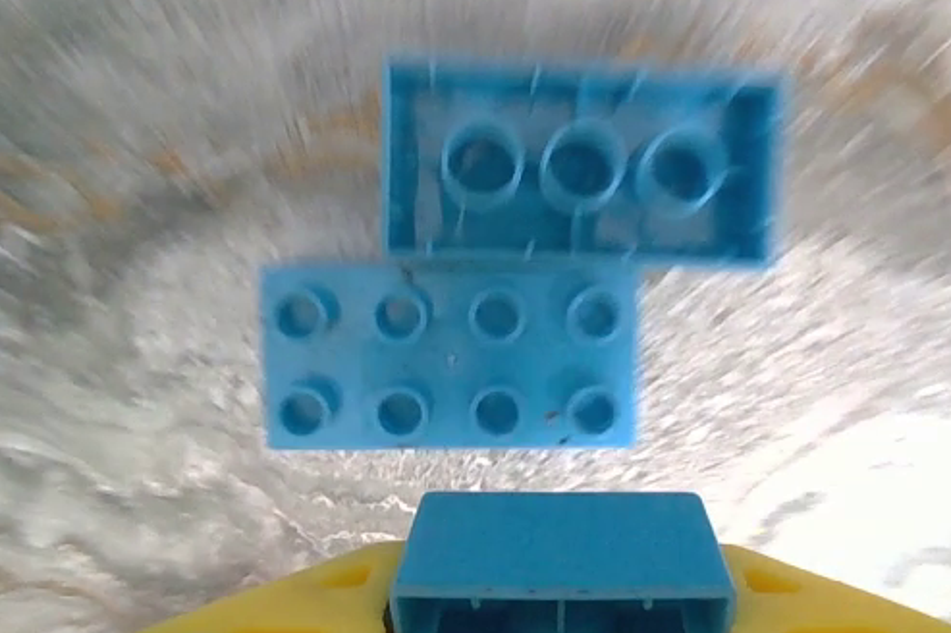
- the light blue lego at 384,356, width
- 3.0 cm
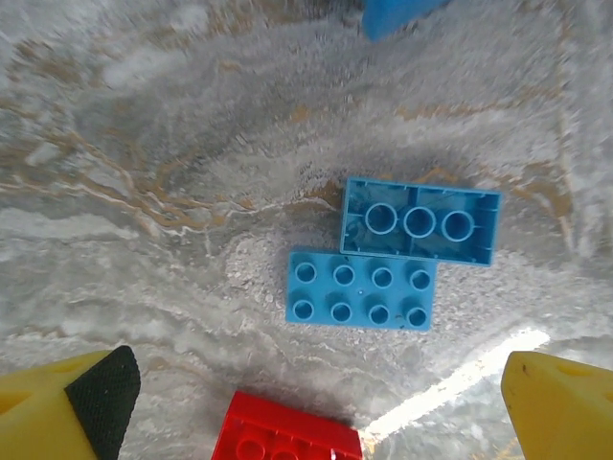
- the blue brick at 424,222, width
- 3.1 cm
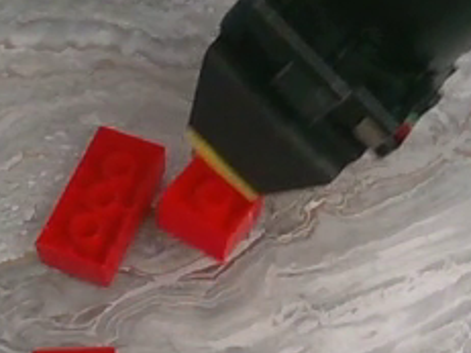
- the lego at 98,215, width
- 3.5 cm
